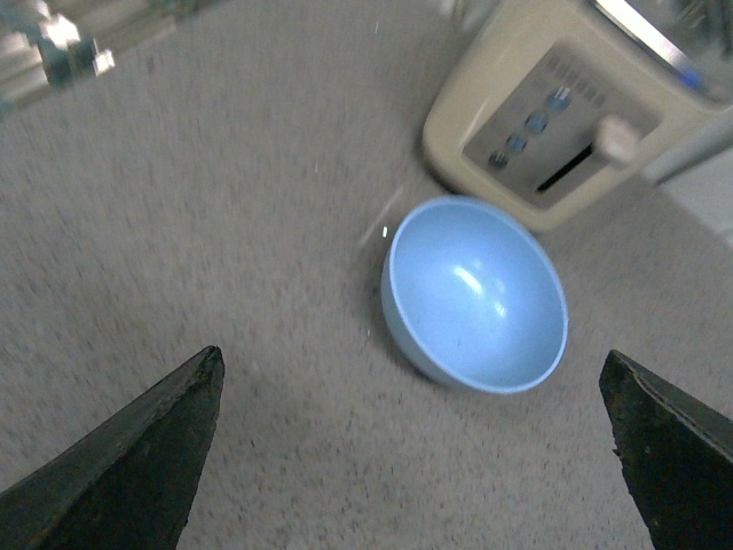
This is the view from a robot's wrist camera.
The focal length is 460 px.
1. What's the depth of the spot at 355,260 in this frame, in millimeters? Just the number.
331
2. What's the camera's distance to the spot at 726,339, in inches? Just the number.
18.8
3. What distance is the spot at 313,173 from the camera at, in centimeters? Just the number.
35.1
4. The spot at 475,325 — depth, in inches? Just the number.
13.5
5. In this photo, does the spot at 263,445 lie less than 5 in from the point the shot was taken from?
No.
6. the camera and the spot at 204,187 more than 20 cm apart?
Yes.
